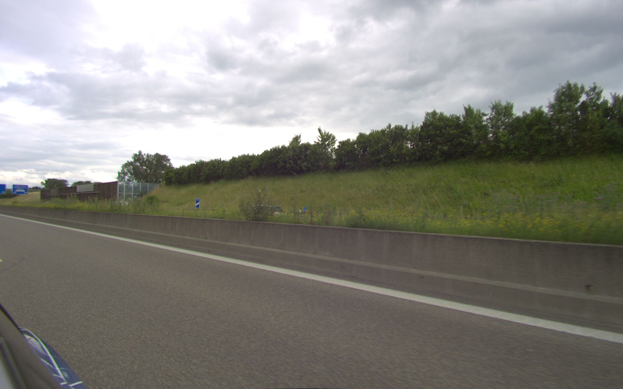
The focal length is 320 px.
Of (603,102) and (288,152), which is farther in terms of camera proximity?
(288,152)

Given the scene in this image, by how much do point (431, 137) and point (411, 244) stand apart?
38.9m

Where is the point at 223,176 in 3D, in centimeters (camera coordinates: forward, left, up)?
(7051, 1812, 353)

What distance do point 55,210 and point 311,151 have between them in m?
37.5

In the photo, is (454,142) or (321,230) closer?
(321,230)

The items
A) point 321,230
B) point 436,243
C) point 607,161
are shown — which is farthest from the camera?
point 607,161

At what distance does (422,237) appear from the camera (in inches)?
212

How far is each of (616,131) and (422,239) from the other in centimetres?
3496

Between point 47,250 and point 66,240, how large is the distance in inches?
119

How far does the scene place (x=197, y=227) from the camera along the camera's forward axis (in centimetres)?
993

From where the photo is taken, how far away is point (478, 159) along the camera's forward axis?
37201 millimetres

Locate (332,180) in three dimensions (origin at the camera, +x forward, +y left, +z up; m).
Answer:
(47.68, -3.79, 1.89)

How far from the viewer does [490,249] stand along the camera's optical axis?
4.67 m

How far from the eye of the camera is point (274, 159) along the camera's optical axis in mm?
59956

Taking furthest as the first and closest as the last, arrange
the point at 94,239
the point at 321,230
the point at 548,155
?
the point at 548,155 → the point at 94,239 → the point at 321,230

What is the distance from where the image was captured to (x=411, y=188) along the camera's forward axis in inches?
1425

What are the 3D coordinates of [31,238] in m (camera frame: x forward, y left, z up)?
(12.89, 10.97, -1.75)

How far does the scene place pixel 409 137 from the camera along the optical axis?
1660 inches

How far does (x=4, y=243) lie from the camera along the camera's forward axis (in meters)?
11.2

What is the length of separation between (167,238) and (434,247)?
892 centimetres

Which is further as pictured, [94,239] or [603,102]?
[603,102]

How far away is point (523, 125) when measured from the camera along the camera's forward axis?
112 ft

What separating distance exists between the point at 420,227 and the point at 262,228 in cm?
385
